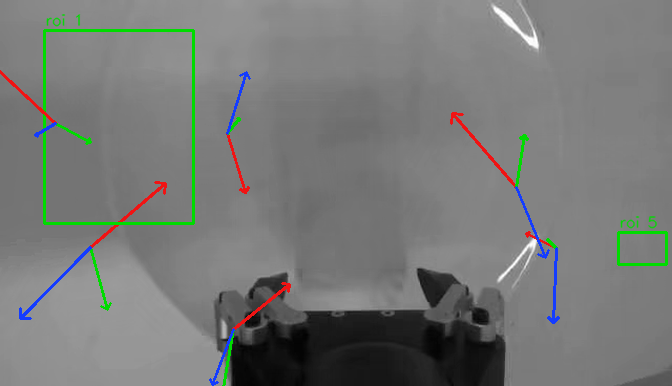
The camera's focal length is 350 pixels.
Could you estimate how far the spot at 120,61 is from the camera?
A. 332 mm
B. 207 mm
B
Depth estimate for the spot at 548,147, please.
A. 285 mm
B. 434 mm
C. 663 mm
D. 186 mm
A
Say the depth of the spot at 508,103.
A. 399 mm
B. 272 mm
B
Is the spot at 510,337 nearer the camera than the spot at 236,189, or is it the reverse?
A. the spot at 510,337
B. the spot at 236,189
B
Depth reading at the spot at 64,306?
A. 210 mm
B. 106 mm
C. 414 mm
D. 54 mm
A
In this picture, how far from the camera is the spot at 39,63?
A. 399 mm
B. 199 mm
B
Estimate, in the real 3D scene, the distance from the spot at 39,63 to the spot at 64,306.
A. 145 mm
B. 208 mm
A
